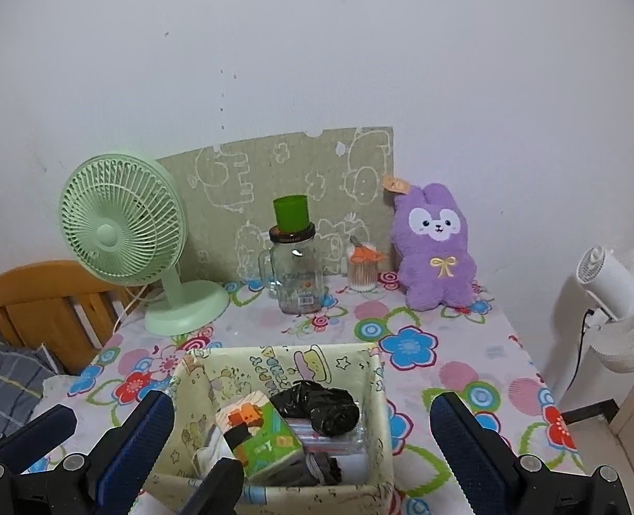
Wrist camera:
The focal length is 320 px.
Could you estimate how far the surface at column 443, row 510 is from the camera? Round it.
20cm.

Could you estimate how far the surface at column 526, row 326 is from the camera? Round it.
68cm.

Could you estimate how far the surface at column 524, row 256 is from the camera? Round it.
61cm.

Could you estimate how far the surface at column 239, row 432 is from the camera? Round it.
23cm.

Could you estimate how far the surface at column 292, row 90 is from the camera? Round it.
51cm.

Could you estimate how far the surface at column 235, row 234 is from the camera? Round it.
63cm.

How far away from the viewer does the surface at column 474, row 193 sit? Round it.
56cm.

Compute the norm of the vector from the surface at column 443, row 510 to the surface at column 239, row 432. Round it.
20cm.

